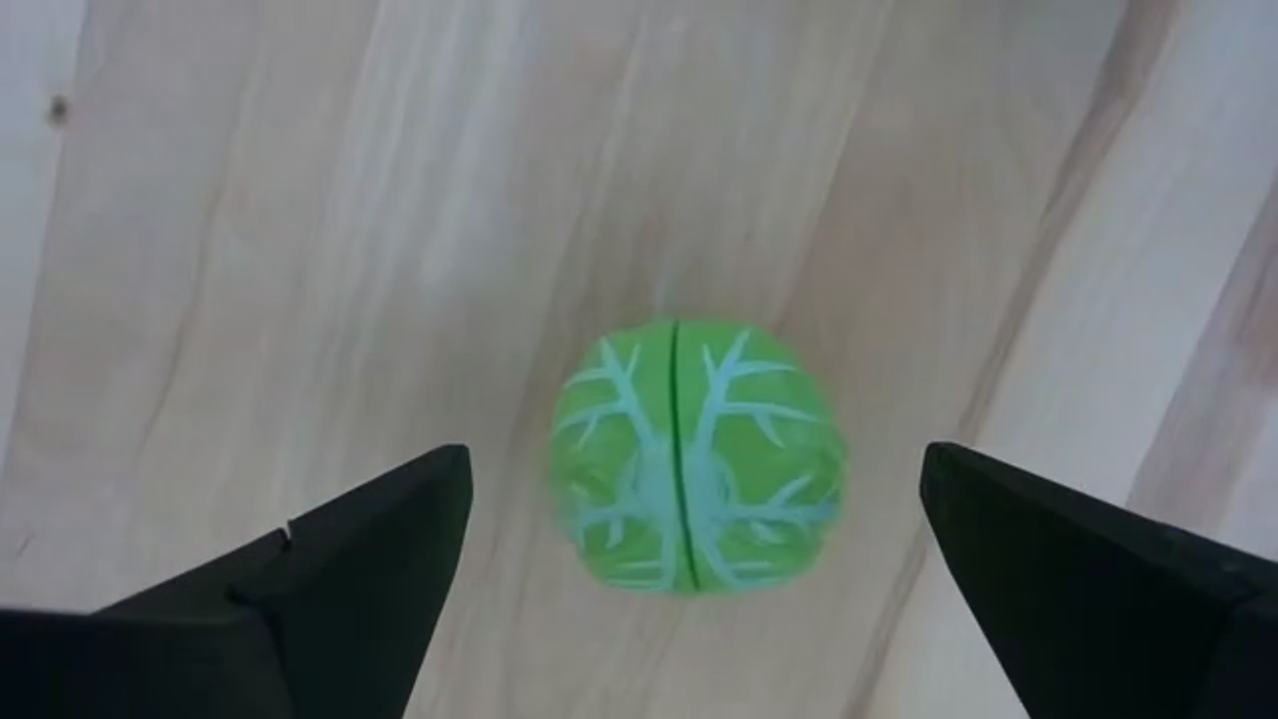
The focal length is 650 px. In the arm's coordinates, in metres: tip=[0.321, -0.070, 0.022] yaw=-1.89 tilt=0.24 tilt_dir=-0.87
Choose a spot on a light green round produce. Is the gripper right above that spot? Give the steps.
Light green round produce: at (699, 464)
Going straight down, the gripper lands at: (703, 478)
Error right in the picture ~ -0.003 m
Error up in the picture ~ 0.007 m
Picture right, in the arm's axes = (cos(yaw), sin(yaw)) = (cos(-1.89), sin(-1.89)) = (-0.314, -0.949)
Picture up, in the arm's axes = (-sin(yaw), cos(yaw)) = (0.949, -0.314)
Move = error right * picture right + error up * picture up = -0.003 * (-0.314, -0.949) + 0.007 * (0.949, -0.314) = (0.008, 0.001) m
New position = tip + move = (0.321, -0.070) + (0.008, 0.001) = (0.329, -0.069) m
Distance to move = sqrt(0.008**2 + 0.001**2) = 0.008 m
Lined up (within 0.02 m)? 0.008 < 0.02, so yes
